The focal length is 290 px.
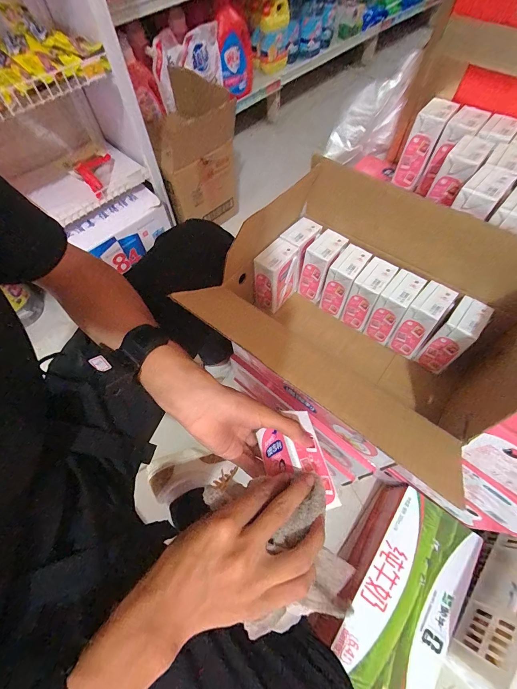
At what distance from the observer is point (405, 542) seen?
562mm

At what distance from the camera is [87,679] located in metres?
0.206

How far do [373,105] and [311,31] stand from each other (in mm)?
1486

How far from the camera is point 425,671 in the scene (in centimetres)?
48.1

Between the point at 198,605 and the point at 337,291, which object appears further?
the point at 337,291

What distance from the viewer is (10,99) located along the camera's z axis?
23.05 inches

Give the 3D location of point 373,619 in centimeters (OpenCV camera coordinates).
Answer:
(19.9, 47.6, 50.9)

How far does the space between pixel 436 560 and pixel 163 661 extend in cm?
54.2

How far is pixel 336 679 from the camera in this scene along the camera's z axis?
1.236 feet

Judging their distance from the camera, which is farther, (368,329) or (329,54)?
(329,54)

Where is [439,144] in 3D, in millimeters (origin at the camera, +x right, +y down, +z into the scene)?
(274, -302, 446)

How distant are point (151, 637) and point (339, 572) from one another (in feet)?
0.655

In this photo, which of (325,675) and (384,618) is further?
(384,618)

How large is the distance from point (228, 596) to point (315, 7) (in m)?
2.149

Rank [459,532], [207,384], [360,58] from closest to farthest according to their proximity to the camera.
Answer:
1. [207,384]
2. [459,532]
3. [360,58]

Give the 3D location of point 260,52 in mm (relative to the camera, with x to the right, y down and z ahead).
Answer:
(8, -1335, 1347)

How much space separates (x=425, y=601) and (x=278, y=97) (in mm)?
1812

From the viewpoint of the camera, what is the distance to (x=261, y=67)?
53.36 inches

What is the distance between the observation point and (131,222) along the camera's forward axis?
35.10 inches

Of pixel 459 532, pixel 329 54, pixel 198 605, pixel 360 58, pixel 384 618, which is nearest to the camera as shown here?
pixel 198 605

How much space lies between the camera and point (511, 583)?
48.9 centimetres

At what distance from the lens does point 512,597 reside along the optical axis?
1.531ft

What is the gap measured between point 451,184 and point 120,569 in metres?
0.649
